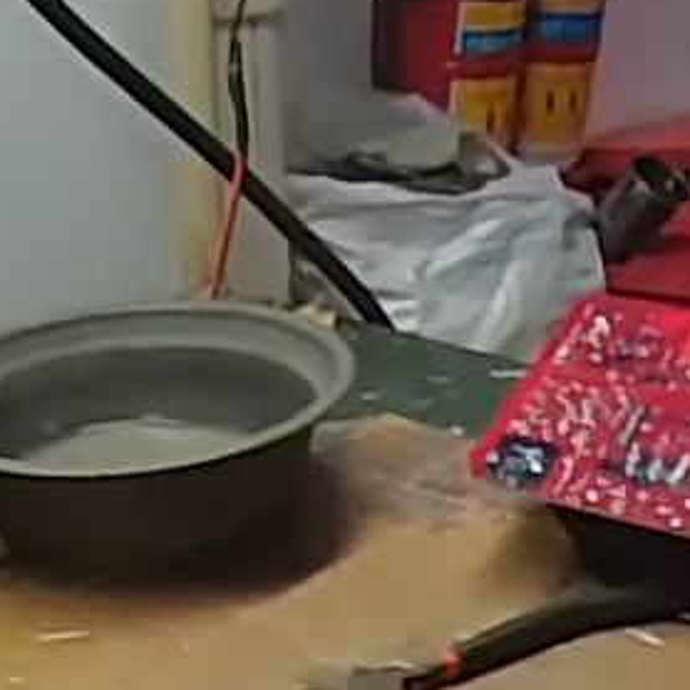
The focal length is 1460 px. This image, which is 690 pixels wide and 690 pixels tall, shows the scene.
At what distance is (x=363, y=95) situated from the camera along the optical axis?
1443 millimetres

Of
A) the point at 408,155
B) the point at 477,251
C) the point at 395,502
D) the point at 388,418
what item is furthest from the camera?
the point at 408,155

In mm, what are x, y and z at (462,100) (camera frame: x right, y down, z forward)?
(111, -231, 1390)

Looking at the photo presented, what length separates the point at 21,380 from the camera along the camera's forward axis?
676mm

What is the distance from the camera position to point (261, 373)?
0.675 m

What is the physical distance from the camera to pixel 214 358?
2.270 feet

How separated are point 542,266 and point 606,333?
0.551m

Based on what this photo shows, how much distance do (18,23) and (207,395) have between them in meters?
0.234

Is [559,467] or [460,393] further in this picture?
[460,393]

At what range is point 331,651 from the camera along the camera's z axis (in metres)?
0.531

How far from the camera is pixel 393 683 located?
1.634ft

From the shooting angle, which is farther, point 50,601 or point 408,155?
point 408,155

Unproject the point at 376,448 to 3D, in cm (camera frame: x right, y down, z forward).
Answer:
(1.4, 4.8, 68.9)

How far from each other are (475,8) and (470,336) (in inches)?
13.68

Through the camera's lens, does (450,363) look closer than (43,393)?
No

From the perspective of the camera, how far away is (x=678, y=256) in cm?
161.1

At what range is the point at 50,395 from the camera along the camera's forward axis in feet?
2.243

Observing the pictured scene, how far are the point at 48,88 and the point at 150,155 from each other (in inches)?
3.27

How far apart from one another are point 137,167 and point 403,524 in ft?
1.141

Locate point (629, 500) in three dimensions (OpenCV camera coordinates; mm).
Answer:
(104, 57, 549)

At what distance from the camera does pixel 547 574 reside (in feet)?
1.910

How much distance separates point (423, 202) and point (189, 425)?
1.852 feet

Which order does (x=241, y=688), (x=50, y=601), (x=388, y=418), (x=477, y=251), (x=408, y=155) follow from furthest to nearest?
(x=408, y=155), (x=477, y=251), (x=388, y=418), (x=50, y=601), (x=241, y=688)
